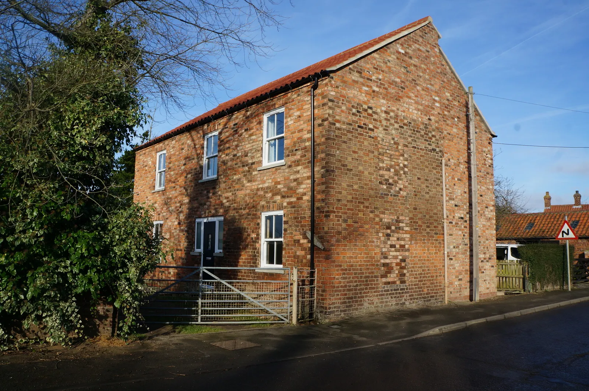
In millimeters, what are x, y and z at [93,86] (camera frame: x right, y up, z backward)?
(-3545, 1917, -7883)

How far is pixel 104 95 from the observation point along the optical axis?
8219mm

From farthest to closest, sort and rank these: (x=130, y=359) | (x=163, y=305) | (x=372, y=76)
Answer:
(x=372, y=76) → (x=163, y=305) → (x=130, y=359)

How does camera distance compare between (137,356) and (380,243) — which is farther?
(380,243)

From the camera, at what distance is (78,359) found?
21.9 ft

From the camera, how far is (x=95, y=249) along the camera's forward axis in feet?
24.5

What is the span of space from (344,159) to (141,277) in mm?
5621

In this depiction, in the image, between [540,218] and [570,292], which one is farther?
[540,218]

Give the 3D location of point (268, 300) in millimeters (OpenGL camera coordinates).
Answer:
(-577, -2339, -9953)

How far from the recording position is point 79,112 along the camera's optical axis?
7902mm

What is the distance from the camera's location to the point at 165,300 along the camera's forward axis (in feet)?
30.2

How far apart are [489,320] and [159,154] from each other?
553 inches

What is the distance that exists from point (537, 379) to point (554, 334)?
3.85 m

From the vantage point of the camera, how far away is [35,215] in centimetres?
707

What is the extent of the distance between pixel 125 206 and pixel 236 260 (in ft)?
18.1

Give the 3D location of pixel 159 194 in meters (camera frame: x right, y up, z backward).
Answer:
(-5.52, 0.02, -18.25)

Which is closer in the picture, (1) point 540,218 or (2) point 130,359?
(2) point 130,359

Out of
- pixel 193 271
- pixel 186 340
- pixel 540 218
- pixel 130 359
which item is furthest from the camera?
pixel 540 218

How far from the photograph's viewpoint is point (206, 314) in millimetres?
9609

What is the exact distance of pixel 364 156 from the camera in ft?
38.2

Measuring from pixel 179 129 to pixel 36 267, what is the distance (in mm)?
10748

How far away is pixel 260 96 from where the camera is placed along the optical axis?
12.9 metres

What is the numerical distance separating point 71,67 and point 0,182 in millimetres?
2322
